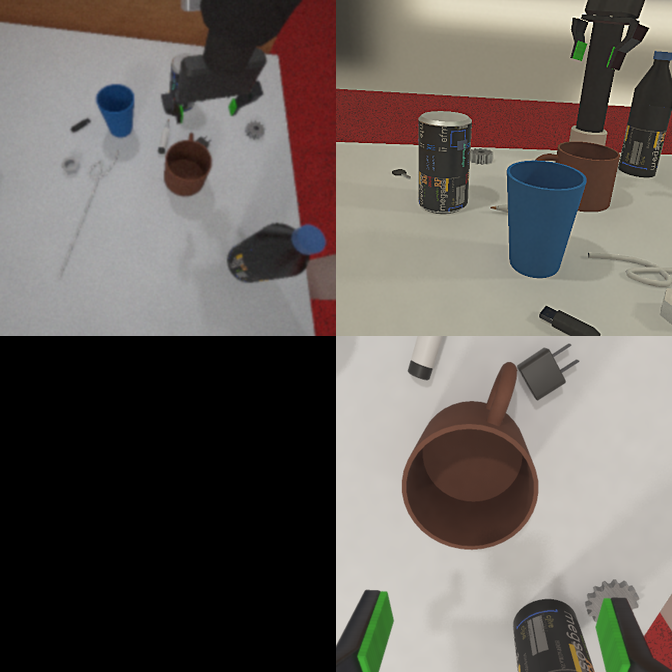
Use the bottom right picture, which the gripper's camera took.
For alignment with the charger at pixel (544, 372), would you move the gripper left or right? right
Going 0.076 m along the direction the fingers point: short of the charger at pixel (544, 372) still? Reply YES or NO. YES
